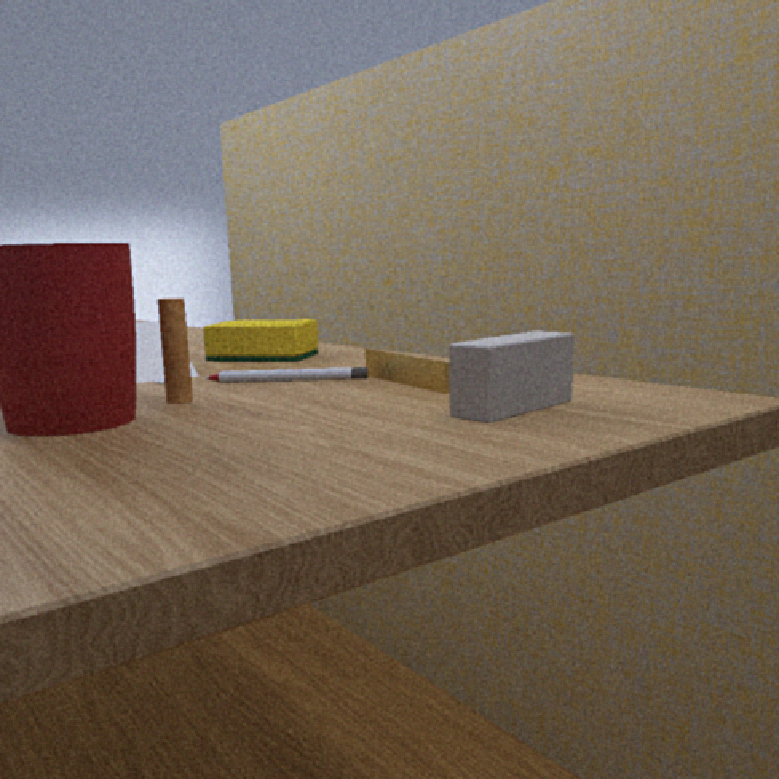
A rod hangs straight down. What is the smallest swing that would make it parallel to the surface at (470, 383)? About 0°
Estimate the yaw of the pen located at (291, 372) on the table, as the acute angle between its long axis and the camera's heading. About 90°
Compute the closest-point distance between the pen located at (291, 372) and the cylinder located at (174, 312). About 7.6 cm
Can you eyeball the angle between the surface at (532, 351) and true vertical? About 0°
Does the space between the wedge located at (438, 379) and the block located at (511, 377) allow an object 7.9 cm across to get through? No
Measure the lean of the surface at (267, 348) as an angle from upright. About 1°
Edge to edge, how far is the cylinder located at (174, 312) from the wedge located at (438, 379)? About 16.9 cm
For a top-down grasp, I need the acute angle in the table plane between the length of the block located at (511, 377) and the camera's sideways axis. About 45°
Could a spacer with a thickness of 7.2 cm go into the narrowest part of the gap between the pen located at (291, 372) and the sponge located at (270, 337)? Yes
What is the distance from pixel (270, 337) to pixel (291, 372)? About 14.8 cm
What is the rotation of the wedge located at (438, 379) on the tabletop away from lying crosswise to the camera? About 59°
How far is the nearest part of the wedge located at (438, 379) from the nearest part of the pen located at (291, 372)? About 0.5 cm
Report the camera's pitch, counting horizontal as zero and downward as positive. About 10°
